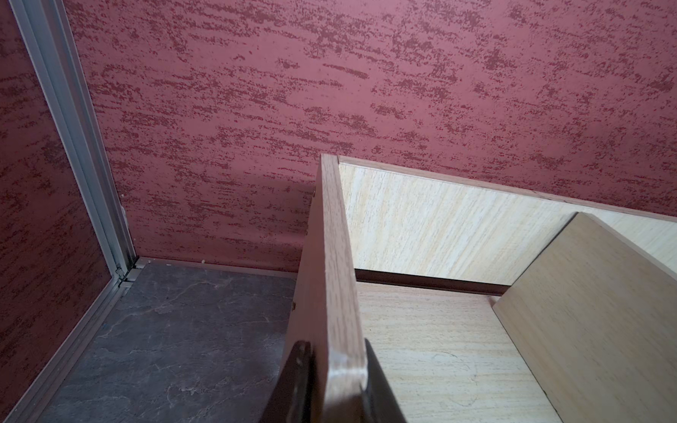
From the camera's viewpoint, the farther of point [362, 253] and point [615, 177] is point [615, 177].
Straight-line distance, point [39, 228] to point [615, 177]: 37.1 inches.
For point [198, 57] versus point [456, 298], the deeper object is point [198, 57].
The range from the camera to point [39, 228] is 12.9 inches.
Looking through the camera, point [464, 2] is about 12.6 inches away.
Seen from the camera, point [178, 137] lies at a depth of 15.2 inches.
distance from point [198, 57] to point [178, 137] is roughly 4.7 inches
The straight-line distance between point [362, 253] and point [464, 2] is 13.0 inches.
